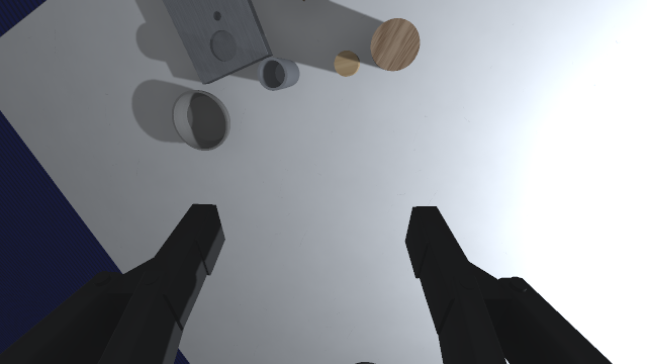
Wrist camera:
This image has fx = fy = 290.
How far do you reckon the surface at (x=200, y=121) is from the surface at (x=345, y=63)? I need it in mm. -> roughly 233 mm
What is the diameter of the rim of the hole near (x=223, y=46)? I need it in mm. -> roughly 37 mm
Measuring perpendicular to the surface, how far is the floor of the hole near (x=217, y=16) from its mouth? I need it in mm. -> roughly 14 mm
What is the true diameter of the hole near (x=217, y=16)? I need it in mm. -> roughly 10 mm
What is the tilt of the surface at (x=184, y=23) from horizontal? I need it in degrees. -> roughly 0 degrees
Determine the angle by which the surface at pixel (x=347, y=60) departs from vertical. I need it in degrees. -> roughly 90 degrees
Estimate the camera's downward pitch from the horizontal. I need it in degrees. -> roughly 67 degrees
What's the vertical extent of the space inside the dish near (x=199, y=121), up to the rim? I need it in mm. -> roughly 21 mm
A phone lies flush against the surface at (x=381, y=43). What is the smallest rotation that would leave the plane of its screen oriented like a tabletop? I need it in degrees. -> roughly 0 degrees
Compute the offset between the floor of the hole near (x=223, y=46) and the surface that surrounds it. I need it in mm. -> roughly 7 mm
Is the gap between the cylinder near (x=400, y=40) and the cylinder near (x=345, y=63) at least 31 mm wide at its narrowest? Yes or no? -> no
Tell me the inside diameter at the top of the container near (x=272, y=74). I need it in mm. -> roughly 30 mm
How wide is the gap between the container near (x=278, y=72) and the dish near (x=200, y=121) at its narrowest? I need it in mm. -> roughly 78 mm
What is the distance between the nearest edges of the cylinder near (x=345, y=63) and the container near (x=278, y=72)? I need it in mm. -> roughly 51 mm
